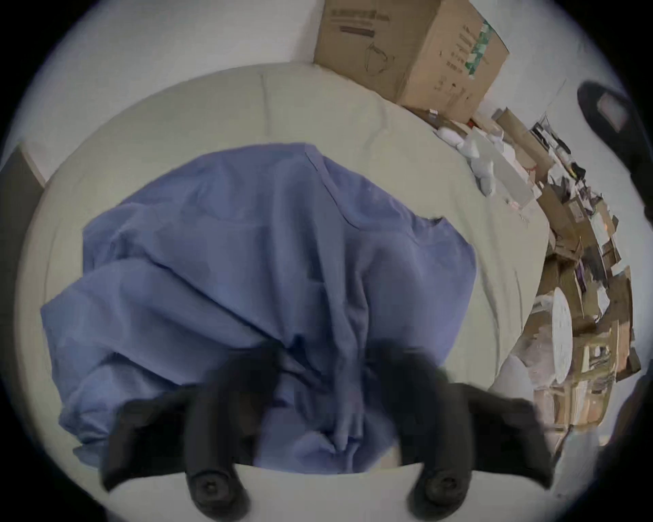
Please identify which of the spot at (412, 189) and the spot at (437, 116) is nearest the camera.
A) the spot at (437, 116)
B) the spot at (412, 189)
B

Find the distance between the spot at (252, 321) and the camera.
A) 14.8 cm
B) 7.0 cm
A

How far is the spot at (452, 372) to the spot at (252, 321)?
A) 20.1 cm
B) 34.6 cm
A

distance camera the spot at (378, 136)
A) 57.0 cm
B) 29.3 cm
B

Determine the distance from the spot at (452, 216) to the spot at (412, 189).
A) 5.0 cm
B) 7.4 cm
B

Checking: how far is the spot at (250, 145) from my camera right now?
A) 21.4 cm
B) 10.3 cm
A

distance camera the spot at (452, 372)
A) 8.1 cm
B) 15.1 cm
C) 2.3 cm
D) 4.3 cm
B

